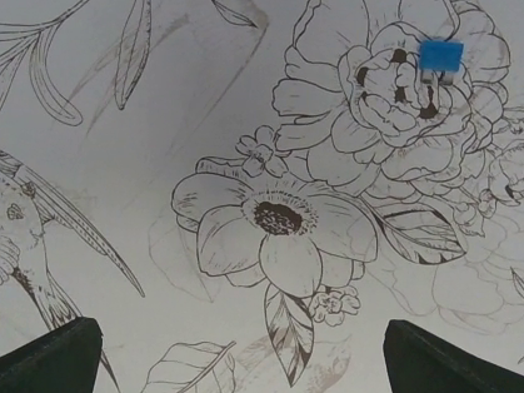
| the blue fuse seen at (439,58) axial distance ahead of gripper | 13 centimetres. |
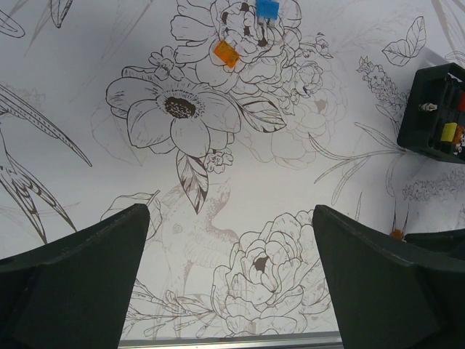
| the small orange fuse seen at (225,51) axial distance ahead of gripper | 13 centimetres. |
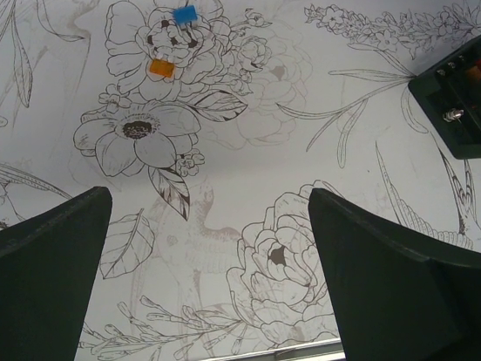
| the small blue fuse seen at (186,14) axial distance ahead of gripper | 19 centimetres. |
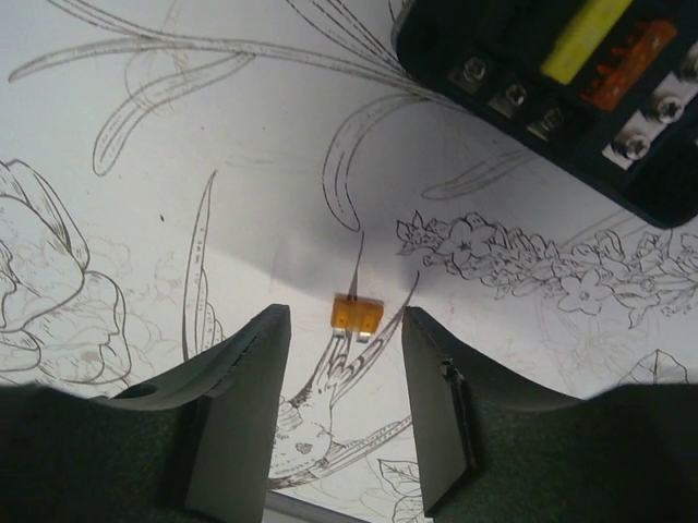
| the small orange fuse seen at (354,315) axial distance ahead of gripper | 1 centimetre. |
